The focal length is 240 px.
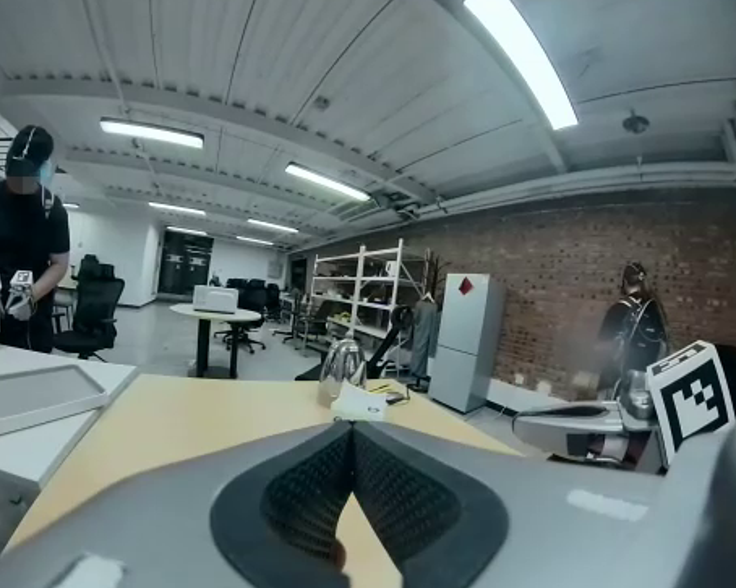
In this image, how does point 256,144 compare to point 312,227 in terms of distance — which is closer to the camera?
point 256,144

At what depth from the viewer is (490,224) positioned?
3007mm

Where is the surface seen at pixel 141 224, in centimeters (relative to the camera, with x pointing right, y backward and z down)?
(-507.0, -415.5, -166.6)

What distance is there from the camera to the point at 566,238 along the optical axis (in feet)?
7.418

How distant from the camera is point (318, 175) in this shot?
275.9 centimetres

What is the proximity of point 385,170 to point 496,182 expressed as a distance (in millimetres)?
1524

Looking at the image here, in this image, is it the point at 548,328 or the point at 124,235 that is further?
the point at 124,235

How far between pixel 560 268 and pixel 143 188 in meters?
6.956

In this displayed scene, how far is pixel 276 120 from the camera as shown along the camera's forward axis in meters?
2.194

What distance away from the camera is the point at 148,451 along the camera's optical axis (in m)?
0.308

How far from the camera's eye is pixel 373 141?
256.5 centimetres

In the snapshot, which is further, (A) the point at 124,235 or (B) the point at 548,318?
(A) the point at 124,235

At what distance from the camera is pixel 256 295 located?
3.757m

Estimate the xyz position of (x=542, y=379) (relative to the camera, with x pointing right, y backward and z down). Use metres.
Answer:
(1.898, -2.281, 0.902)

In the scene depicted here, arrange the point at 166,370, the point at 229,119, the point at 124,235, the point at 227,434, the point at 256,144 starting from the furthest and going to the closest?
the point at 124,235 > the point at 256,144 > the point at 166,370 > the point at 229,119 > the point at 227,434

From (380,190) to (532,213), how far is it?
7.379 feet

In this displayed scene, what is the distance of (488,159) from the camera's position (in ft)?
8.381

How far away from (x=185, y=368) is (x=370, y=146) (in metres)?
3.420

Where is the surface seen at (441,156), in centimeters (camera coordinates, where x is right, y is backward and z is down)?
(89.2, -268.1, -163.9)

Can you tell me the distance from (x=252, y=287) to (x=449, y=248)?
314.5cm

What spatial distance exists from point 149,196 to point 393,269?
17.131ft

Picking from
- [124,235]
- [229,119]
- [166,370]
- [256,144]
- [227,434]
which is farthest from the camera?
[124,235]

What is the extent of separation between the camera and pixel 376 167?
298.8 cm
